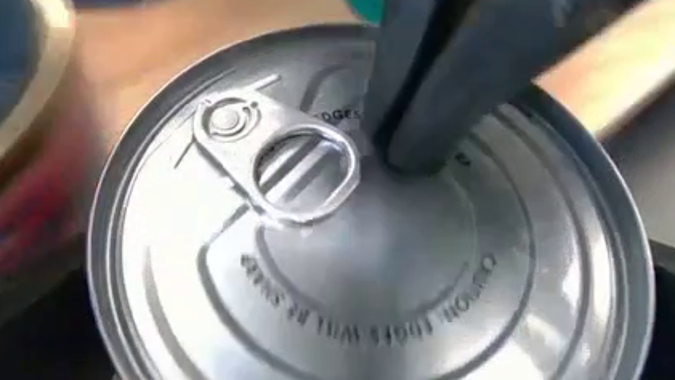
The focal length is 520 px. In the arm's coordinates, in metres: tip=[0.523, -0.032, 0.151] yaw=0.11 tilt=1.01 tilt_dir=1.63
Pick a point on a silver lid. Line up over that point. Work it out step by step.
Silver lid: at (372, 266)
Where the gripper would land: (352, 231)
Offset right in the picture ≈ -0.002 m
Offset up in the picture ≈ -0.019 m
Picture right, in the arm's axes = (cos(yaw), sin(yaw)) = (cos(0.11), sin(0.11)) = (0.994, 0.110)
Picture up, in the arm's axes = (-sin(yaw), cos(yaw)) = (-0.110, 0.994)
Move = offset right × picture right + offset up × picture up = -0.002 × (0.994, 0.110) + (-0.019) × (-0.110, 0.994) = (0.000, -0.019) m
Target = tip + move = (0.523, -0.032) + (0.000, -0.019) = (0.523, -0.051) m
Length of the move = √(0.000² + (-0.019)²) = 0.019 m
Already lined up (within 0.02 m)? 0.019 < 0.02, so yes
